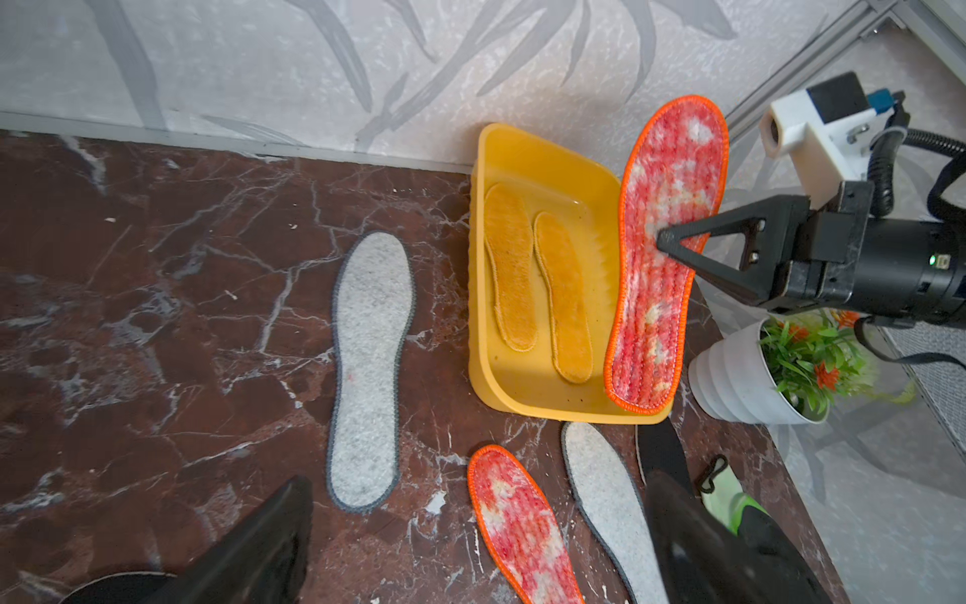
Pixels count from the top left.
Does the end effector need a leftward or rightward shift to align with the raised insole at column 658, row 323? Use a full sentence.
From the hand's current position, the raised insole at column 658, row 323 is to the right.
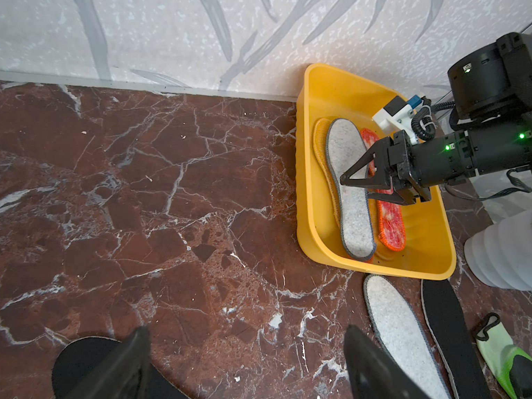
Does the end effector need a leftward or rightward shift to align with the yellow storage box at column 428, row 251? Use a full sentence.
From the hand's current position, the yellow storage box at column 428, row 251 is to the right.
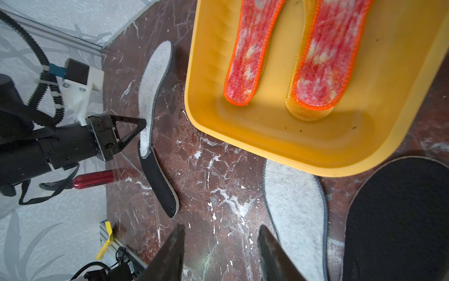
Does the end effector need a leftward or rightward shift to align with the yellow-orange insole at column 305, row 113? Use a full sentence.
From the hand's current position, the yellow-orange insole at column 305, row 113 is to the right.
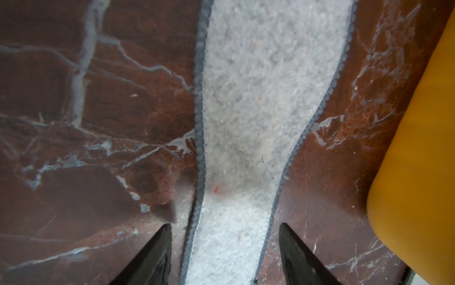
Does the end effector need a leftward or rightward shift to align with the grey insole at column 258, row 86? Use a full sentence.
From the hand's current position, the grey insole at column 258, row 86 is to the right.
